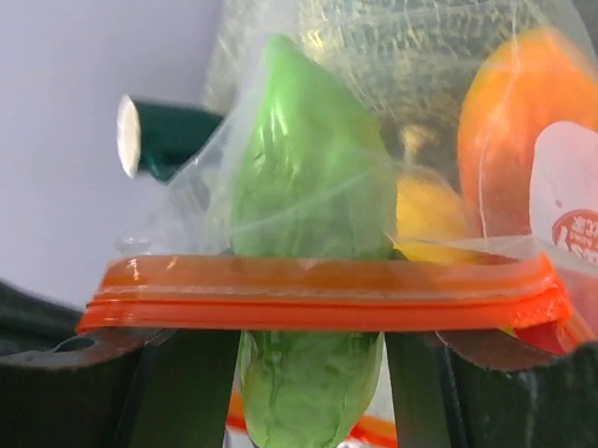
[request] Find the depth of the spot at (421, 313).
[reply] 3.6 in
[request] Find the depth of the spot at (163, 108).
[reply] 20.6 in
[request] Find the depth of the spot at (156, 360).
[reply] 3.0 in
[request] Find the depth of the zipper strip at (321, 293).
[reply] 3.5 in
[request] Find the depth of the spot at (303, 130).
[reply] 4.1 in
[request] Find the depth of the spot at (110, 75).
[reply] 23.9 in
